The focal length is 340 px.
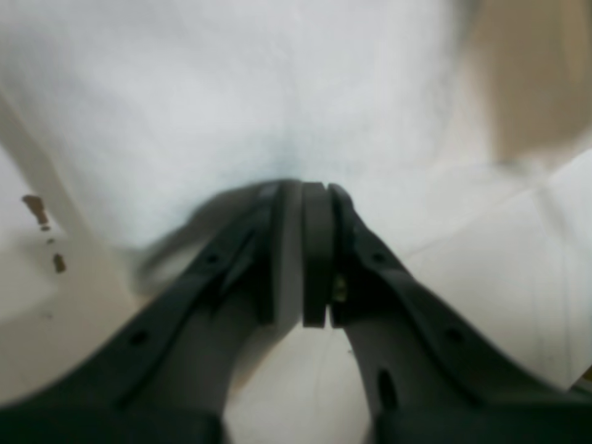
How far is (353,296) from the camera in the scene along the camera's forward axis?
90mm

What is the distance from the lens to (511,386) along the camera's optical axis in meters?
0.051

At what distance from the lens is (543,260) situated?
0.175 meters

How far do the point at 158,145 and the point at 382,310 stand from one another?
3.31 inches

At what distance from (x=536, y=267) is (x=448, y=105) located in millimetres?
98

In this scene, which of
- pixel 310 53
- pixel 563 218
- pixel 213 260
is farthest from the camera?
pixel 563 218

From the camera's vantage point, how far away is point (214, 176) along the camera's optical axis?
11.7cm

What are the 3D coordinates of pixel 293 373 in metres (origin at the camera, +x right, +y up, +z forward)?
(-0.001, -0.055, 0.120)

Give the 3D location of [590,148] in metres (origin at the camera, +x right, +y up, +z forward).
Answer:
(0.166, 0.041, 0.185)

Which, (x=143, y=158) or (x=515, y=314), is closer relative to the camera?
(x=143, y=158)

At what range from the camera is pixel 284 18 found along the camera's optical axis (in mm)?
119

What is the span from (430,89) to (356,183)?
0.056m

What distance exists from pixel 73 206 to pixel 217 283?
0.176 feet

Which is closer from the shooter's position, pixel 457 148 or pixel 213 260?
pixel 213 260

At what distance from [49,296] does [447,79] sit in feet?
0.563

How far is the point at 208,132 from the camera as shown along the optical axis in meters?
0.115

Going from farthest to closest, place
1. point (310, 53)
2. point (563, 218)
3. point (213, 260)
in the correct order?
point (563, 218) > point (310, 53) > point (213, 260)

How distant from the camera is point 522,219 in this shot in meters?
0.168

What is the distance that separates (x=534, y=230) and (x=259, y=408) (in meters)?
0.159

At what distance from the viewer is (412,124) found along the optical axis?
14.7cm

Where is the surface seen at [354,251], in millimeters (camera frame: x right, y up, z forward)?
(15, -8, 86)

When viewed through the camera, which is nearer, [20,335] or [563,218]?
[20,335]

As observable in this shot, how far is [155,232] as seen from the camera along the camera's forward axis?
0.354 feet
